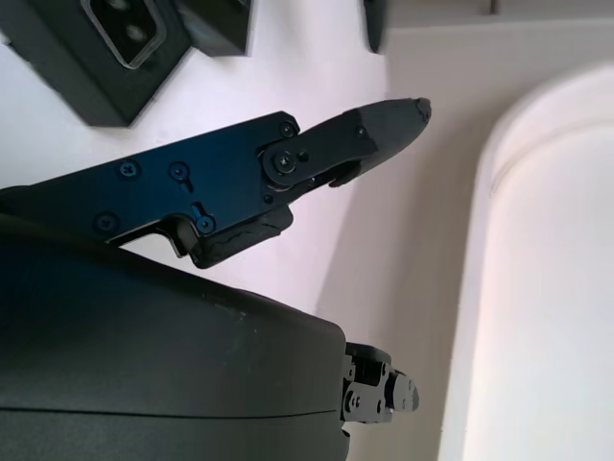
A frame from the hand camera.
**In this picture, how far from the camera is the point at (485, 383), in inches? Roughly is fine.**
Close to 27 in.

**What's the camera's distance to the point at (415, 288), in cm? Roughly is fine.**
Close to 80 cm.

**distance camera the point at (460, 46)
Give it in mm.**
Depth: 931 mm.

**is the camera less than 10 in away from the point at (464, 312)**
Nope.

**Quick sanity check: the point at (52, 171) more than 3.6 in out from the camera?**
Yep.

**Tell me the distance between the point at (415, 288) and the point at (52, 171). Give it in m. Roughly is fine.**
The distance is about 0.70 m.

